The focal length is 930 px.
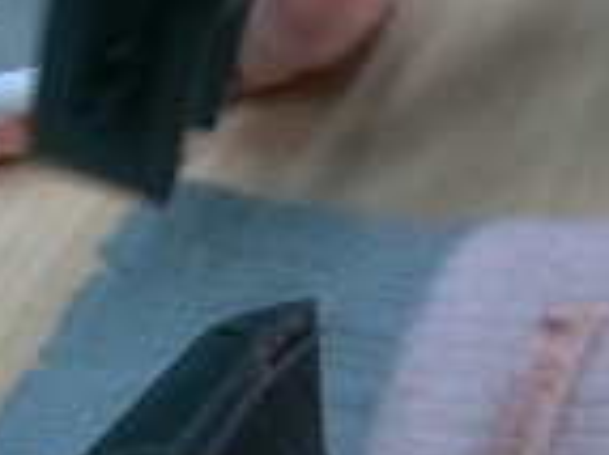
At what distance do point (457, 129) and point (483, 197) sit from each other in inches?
1.02

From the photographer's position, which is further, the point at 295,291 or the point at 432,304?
the point at 295,291

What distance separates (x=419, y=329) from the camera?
0.16 metres

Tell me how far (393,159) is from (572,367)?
0.10m

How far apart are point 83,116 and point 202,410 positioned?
8.7 centimetres

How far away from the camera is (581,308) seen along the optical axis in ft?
0.45

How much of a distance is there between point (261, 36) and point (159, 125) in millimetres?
84

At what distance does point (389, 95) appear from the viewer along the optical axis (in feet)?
0.78

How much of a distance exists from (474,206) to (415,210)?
14 mm

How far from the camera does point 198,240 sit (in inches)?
8.61

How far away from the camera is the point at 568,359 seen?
0.13 meters

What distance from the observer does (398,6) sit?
26.5 centimetres

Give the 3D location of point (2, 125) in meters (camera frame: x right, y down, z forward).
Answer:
(-0.080, -0.027, 0.286)

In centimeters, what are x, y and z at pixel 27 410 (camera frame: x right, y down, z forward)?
(-5.4, 3.8, 20.2)

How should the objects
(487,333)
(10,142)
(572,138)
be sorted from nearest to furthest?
1. (487,333)
2. (572,138)
3. (10,142)

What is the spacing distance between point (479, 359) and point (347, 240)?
0.218 ft

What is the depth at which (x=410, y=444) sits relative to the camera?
5.29 inches

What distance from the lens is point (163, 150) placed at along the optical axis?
0.527 feet

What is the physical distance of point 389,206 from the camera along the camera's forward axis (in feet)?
0.69

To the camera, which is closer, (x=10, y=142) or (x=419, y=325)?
(x=419, y=325)

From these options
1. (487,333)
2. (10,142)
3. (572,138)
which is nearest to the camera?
(487,333)

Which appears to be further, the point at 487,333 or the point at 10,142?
the point at 10,142

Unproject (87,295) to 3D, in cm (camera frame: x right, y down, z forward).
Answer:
(-4.6, 1.6, 22.0)
